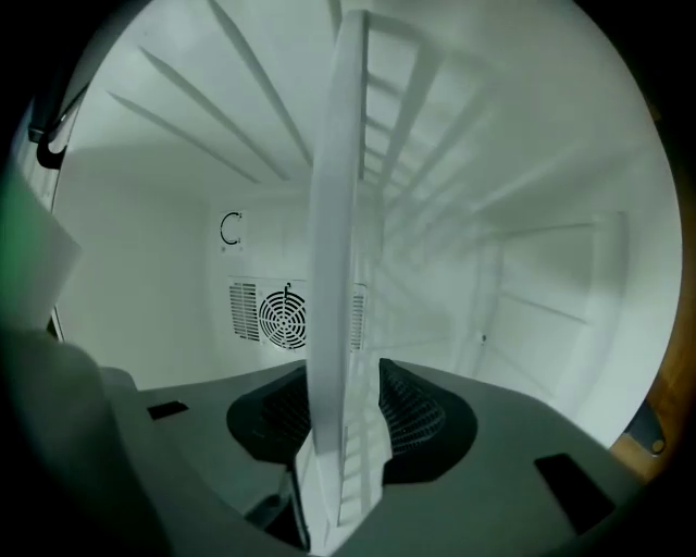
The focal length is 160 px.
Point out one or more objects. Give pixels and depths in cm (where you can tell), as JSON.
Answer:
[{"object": "white slatted shelf", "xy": [335, 272]}, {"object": "round fan vent", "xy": [286, 317], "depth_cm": 21.1}]

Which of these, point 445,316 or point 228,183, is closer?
point 228,183

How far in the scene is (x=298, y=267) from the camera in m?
0.20

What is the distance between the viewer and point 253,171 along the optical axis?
145 millimetres

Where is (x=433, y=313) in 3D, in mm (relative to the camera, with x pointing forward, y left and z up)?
(207, -113, -48)

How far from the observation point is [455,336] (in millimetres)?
206

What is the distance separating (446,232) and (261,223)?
0.24m

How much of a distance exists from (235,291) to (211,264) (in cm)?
6.1

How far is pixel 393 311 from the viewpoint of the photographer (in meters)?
0.21

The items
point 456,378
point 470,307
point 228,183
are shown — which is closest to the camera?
point 456,378

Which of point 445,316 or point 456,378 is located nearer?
point 456,378

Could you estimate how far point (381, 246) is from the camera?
20.1cm

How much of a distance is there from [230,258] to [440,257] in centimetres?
29.3

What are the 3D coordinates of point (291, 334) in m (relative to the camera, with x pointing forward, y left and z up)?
(0.212, 0.080, -0.077)

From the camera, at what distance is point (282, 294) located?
0.678 feet

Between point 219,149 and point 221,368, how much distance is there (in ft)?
1.09

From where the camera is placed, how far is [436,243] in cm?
19.5

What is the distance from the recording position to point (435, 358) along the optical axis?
21.3 centimetres
